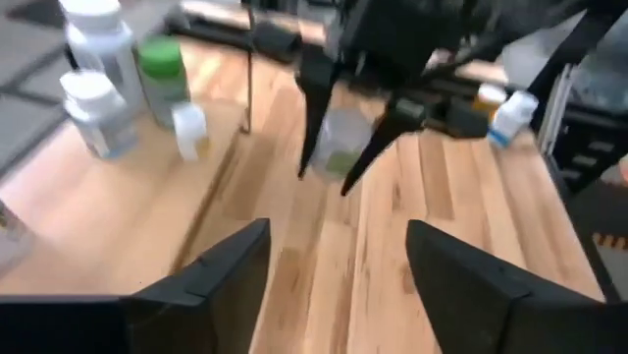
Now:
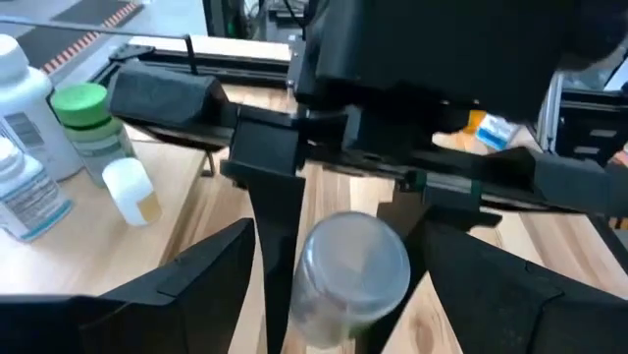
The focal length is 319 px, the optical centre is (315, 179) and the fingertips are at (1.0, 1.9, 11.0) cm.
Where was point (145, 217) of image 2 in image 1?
[199, 155]
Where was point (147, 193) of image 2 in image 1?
[203, 135]
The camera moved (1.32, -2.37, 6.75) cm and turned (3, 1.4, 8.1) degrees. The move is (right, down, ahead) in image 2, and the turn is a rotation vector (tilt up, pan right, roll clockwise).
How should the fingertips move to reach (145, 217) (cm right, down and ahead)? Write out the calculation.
In image 1: (199, 155)
Lens distortion: small
Without the rotation = (199, 155) rotated by (-3, -1.4, -8.1) degrees = (189, 189)
Shift in x = 189 - 145 = 44 px
Pixels from centre = 189 - 315 = -126 px
Depth = (focal length * move right - pixels from centre * move ahead) / shift = (319 * 1.32 - (-126) * 6.75) / 44 = (421.08 - (-850.5)) / 44 = 1271.58 / 44 = 28.9 cm
Right of the camera: about -15.6 cm
Down from the camera: about 3.5 cm
Offset = (right, down, depth) - fingertips = (-15.6, 3.5, 28.9) - (1.0, 1.9, 11.0) = (-16.6, 1.6, 17.9) cm
If I closed now, would that point be between the fingertips? no
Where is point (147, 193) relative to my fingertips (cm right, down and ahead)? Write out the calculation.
In image 1: (203, 135)
Lens distortion: small
Without the rotation = (203, 135) rotated by (-3, -1.4, -8.1) degrees = (191, 168)
Shift in x = 191 - 147 = 44 px
Pixels from centre = 191 - 315 = -124 px
Depth = (focal length * move right - pixels from centre * move ahead) / shift = (319 * 1.32 - (-124) * 6.75) / 44 = (421.08 - (-837)) / 44 = 1258.08 / 44 = 28.6 cm
Right of the camera = (x - centre x) * depth / focal length = (147 - 315) * 28.6 / 319 = -15.1 cm
Down from the camera = (y - centre y) * depth / focal length = (193 - 179) * 28.6 / 319 = 1.3 cm
Offset = (right, down, depth) - fingertips = (-15.1, 1.3, 28.6) - (1.0, 1.9, 11.0) = (-16.1, -0.6, 17.6) cm
If I closed now, would that point be between the fingertips? no
